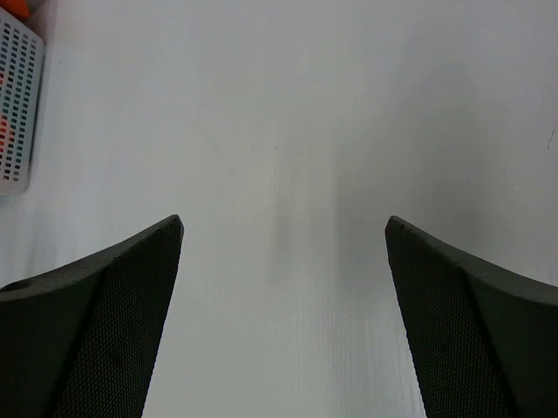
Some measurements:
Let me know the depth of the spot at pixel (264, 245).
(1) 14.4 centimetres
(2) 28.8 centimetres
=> 2
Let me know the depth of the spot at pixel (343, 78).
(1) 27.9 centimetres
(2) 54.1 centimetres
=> 1
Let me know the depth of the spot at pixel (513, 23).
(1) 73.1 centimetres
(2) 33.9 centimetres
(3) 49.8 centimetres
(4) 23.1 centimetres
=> 4
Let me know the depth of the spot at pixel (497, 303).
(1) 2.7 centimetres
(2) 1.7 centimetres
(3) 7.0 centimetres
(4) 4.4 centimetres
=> 3
